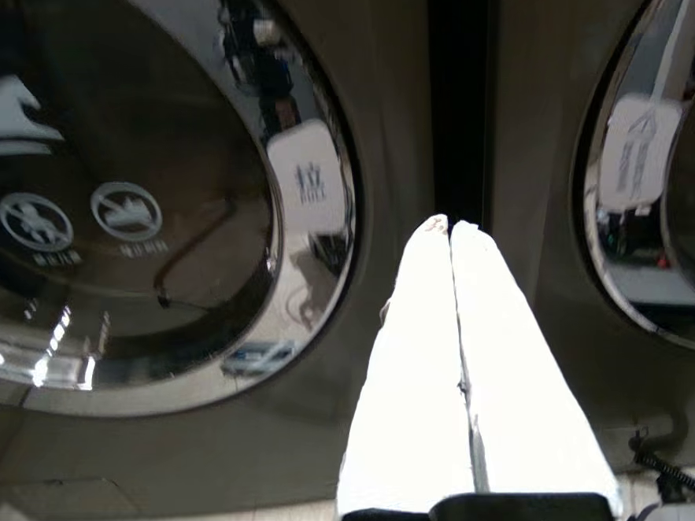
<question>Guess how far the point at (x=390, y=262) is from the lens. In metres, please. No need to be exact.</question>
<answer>0.54 metres</answer>
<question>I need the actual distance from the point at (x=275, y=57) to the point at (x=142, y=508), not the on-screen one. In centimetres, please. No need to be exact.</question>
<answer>69 centimetres</answer>
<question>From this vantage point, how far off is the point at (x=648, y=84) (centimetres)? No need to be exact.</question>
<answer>42 centimetres</answer>
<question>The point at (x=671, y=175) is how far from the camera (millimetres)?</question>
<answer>464 millimetres</answer>
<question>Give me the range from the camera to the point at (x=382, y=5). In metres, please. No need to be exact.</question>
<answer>0.41 metres</answer>
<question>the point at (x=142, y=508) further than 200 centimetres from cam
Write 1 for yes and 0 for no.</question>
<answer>0</answer>
